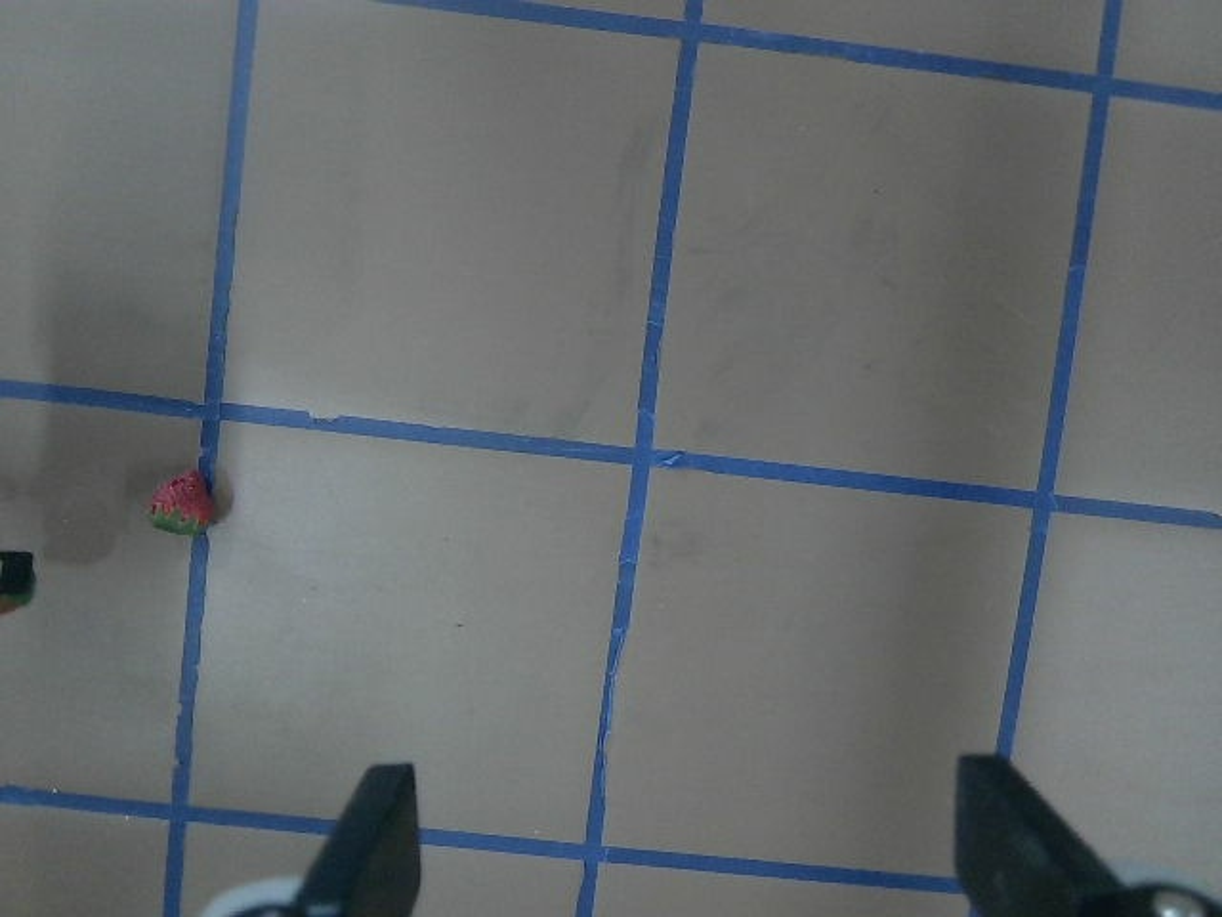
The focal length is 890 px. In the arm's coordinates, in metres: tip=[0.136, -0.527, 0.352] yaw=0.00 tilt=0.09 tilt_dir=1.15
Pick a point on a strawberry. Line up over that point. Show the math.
Strawberry: at (180, 507)
Spot straight below the gripper: (619, 551)
Error right in the picture ≈ -0.235 m
Error up in the picture ≈ 0.034 m
Picture right, in the arm's axes = (cos(yaw), sin(yaw)) = (cos(0.00), sin(0.00)) = (1.000, 0.000)
Picture up, in the arm's axes = (-sin(yaw), cos(yaw)) = (0.000, 1.000)
Move = error right × picture right + error up × picture up = -0.235 × (1.000, 0.000) + 0.034 × (0.000, 1.000) = (-0.235, 0.034) m
Goal = tip + move = (0.136, -0.527) + (-0.235, 0.034) = (-0.099, -0.493) m
Distance to move = √((-0.235)² + 0.034²) = 0.237 m
Lined up before moving (within 0.02 m)? 0.237 ≥ 0.02, so no
